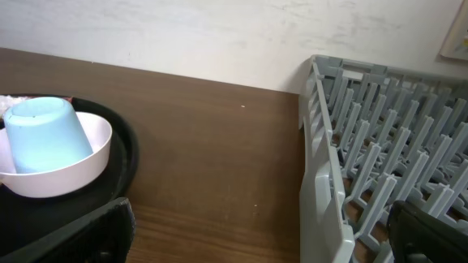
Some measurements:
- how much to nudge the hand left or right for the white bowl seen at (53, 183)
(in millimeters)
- 206mm left
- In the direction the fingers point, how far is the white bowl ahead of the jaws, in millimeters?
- ~137mm
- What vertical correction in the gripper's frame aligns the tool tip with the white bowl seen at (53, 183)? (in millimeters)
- 99mm down
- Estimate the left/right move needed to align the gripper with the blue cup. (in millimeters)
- 207mm left
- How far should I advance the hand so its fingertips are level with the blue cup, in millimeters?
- ~150mm
